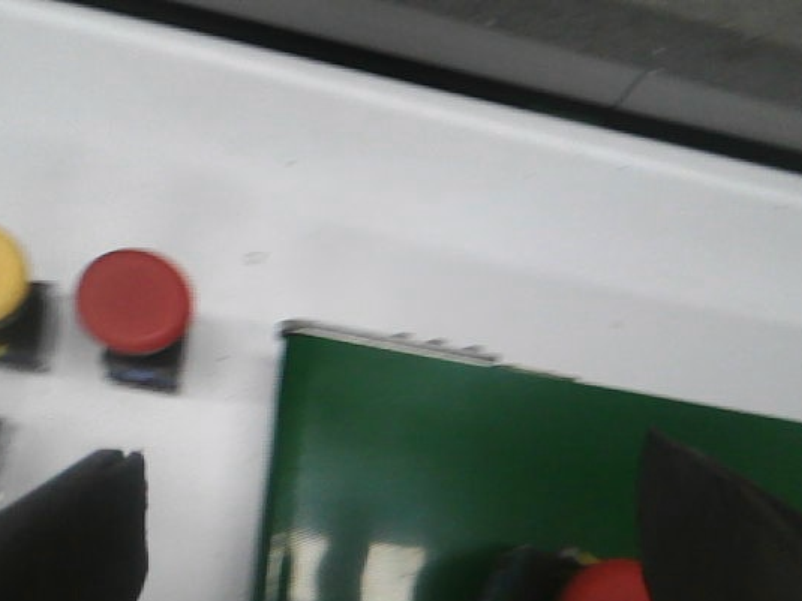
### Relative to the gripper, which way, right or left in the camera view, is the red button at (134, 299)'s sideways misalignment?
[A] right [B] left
[B]

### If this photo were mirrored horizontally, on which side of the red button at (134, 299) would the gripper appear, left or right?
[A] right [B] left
[B]

